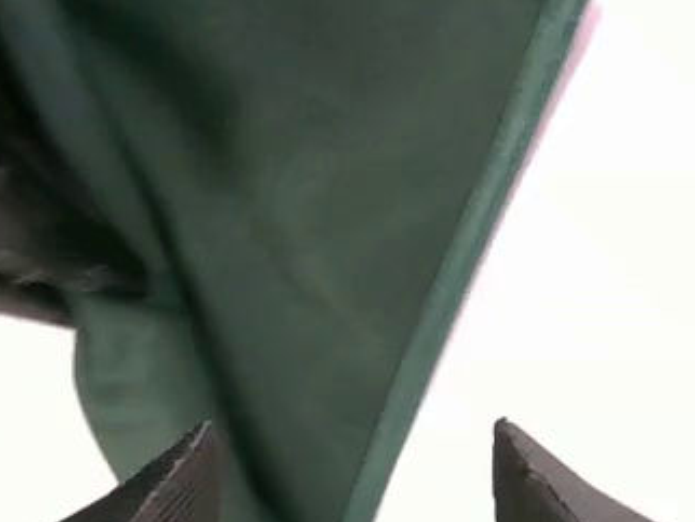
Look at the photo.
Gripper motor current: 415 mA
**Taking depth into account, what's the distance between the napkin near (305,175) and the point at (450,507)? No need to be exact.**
0.09 m

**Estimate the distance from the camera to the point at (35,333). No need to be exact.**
0.24 m

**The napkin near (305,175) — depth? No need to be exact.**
0.21 m

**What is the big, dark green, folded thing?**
A piece of cloth

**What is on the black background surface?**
The background is white, not black

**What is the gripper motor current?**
The gripper motor current is 415 mA.

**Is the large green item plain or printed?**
Plain, with no print

